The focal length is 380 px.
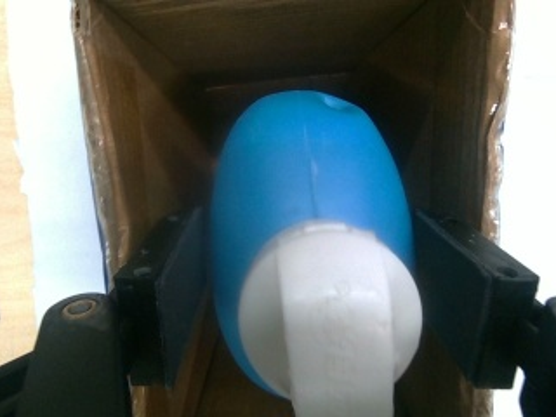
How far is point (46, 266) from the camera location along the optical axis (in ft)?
0.93

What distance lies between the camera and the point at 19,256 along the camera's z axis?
287mm

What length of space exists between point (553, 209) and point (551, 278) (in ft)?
0.17

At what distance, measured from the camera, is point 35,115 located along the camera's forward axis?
27.4 cm

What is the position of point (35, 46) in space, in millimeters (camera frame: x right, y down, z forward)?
(-177, -119, 269)

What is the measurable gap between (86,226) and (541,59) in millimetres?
340

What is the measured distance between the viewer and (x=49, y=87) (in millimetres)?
272

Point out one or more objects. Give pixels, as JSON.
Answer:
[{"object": "blue bottle", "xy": [310, 183]}, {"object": "white cap", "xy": [330, 304]}]

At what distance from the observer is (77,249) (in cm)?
28.3

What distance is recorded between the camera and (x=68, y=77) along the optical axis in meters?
0.27

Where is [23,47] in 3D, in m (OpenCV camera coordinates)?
(-0.186, -0.117, 0.269)

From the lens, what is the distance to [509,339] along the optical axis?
7.4 cm

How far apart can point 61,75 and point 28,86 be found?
26 mm

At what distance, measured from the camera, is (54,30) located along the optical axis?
26.8cm

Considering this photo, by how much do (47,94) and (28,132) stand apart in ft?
0.11
